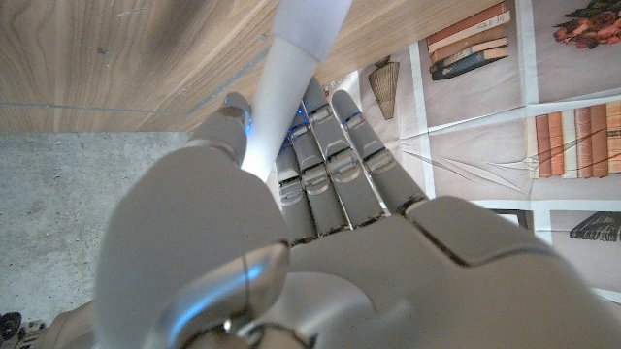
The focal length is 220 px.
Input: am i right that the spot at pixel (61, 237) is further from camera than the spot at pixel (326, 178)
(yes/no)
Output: Yes.
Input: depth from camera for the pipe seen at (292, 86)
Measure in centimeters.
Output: Looks like 12.1 cm.
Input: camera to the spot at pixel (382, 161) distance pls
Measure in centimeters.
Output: Roughly 11.4 cm from the viewpoint.
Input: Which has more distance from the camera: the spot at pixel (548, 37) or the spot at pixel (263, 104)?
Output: the spot at pixel (548, 37)
